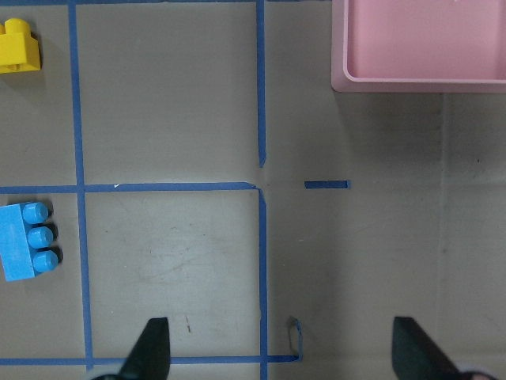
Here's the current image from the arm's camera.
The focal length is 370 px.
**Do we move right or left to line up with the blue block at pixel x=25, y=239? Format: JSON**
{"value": "left"}

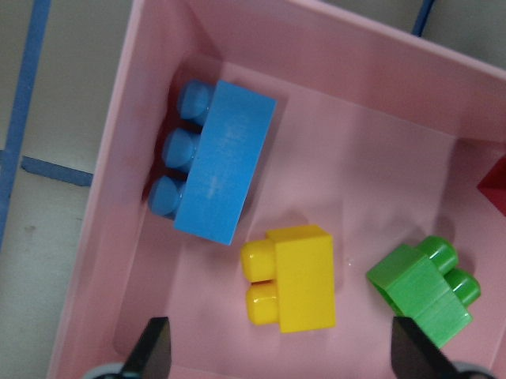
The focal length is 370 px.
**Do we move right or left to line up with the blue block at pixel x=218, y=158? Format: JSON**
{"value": "left"}

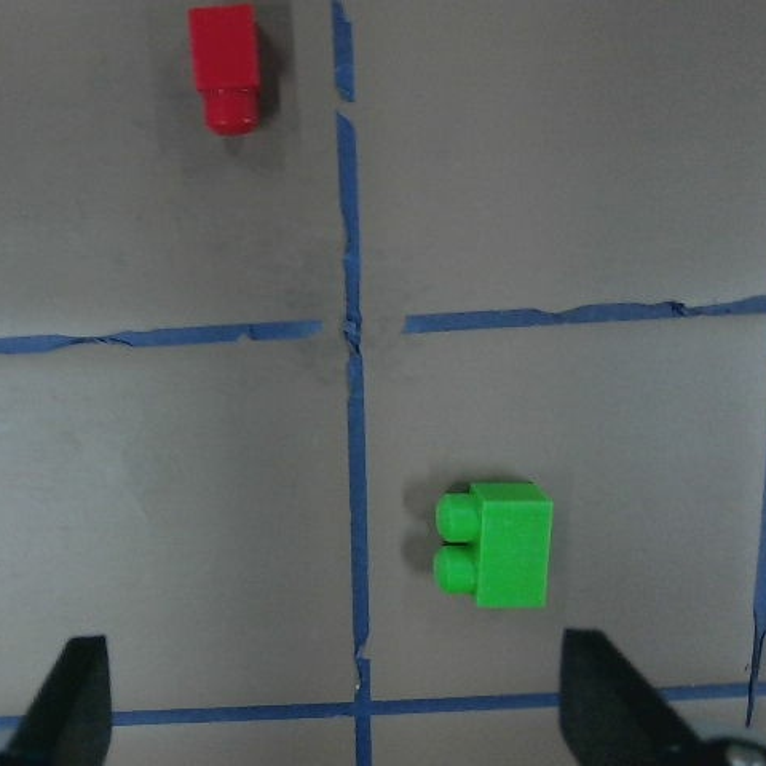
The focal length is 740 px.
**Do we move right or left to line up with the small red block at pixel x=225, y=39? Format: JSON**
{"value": "left"}

